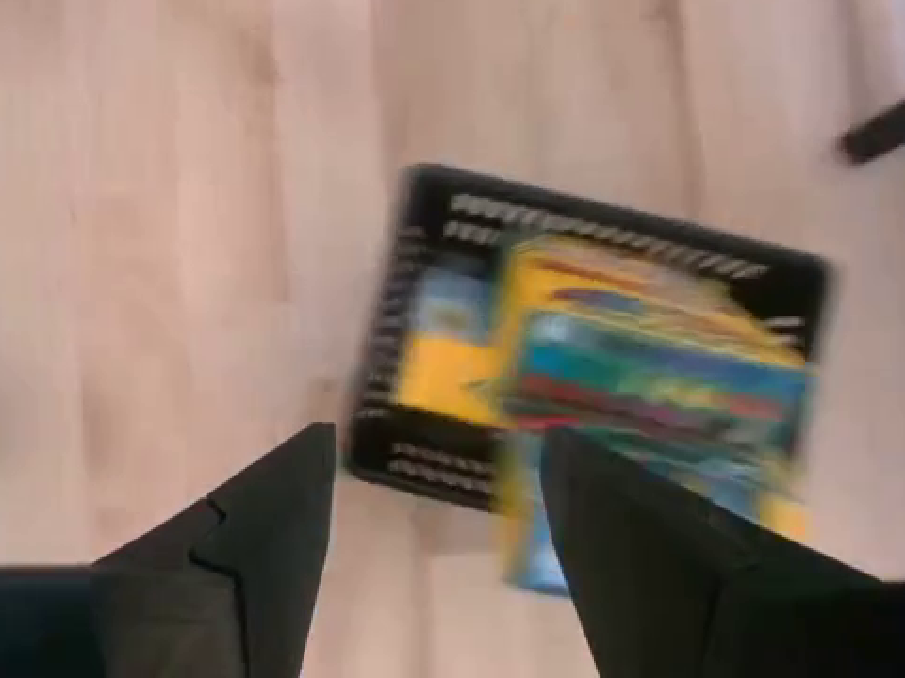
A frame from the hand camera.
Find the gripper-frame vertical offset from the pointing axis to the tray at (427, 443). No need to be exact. 45 mm down.
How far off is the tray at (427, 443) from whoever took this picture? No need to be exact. 199 mm.
